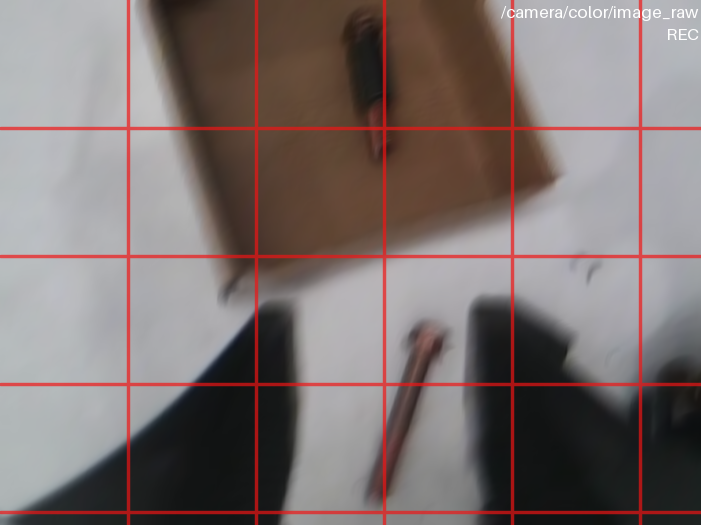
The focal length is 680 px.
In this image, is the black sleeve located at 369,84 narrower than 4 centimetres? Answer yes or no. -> Yes.
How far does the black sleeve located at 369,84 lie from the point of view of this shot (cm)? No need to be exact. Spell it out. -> Thirty-three centimetres.
